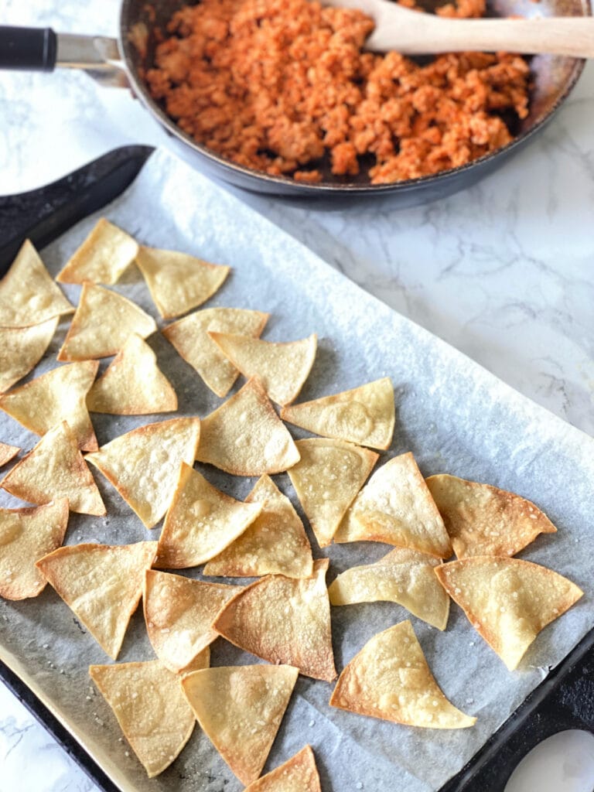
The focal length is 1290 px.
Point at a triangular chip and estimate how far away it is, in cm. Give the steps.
Location: (507, 600)
Opposite edges: (438, 576), (560, 615)
Size in pixels = sqrt((560 - 438)**2 + (615 - 576)**2) = 128 px
Physical size ~ 6.5 cm
Depth = focal length * physical size / size in pixels = 1290 * 6.5 / 128 = 65.5 cm
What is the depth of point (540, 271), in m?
0.80
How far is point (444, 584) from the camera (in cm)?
66.4
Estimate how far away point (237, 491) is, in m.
0.72
